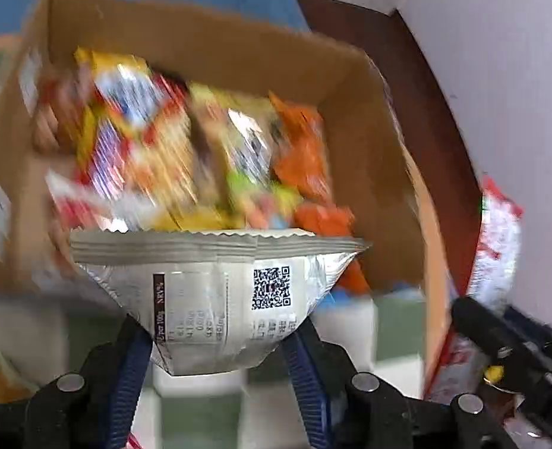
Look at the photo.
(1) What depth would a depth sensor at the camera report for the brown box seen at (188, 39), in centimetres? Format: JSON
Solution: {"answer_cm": 30.3}
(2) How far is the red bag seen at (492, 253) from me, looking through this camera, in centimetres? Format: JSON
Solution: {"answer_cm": 19.0}
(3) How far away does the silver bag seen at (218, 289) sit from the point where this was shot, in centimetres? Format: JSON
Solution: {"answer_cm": 10.4}
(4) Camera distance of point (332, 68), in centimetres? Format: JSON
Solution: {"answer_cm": 37.1}
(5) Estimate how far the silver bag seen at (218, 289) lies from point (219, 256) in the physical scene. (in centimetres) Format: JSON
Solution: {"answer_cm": 1.0}
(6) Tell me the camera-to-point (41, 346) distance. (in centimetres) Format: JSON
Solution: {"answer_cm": 24.1}
